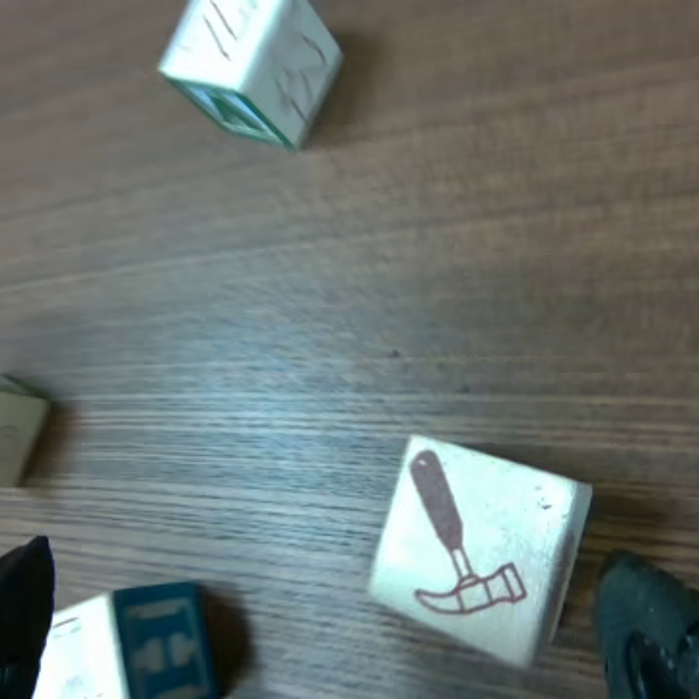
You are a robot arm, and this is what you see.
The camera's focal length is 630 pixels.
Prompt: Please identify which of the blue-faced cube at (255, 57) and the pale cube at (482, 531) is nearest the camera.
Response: the pale cube

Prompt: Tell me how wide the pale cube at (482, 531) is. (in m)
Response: 0.03 meters

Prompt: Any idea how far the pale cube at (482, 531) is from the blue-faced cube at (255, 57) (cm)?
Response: 12 centimeters

